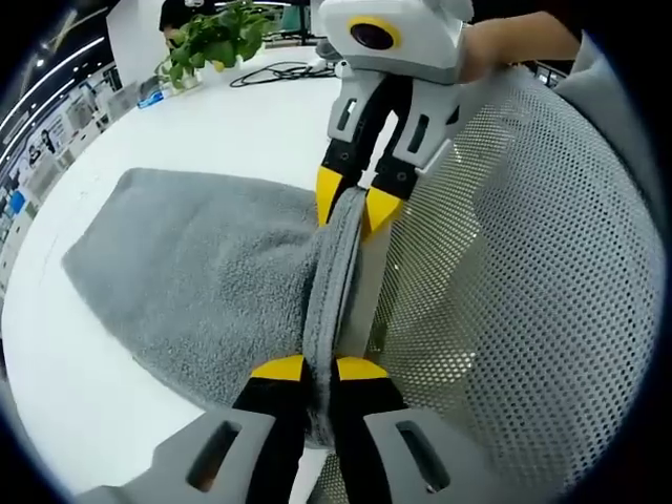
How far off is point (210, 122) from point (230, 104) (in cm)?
8.7

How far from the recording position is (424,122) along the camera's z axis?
0.107 meters

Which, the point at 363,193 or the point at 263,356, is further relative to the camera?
the point at 363,193

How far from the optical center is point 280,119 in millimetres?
290

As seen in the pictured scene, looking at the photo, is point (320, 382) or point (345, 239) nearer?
point (320, 382)

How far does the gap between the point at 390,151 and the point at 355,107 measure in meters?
0.042

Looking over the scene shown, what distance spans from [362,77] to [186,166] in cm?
24.1

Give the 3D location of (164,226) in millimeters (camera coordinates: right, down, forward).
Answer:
(-161, -29, 171)

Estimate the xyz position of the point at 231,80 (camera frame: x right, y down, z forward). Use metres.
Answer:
(-0.311, -0.554, 0.487)

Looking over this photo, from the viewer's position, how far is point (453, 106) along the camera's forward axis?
9.2cm

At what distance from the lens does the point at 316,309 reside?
112mm

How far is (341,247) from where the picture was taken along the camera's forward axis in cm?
12.1

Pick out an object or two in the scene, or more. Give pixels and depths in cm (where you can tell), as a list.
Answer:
- white table [247, 116]: 30.3 cm
- grey terry towel [200, 278]: 14.5 cm
- potted green plant [210, 42]
- black cable [278, 71]

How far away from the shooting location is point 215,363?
0.110 meters

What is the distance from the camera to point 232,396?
9.9 centimetres

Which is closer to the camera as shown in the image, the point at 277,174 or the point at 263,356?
the point at 263,356

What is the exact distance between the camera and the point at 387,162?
12.4cm

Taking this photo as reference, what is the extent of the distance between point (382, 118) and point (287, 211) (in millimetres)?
108
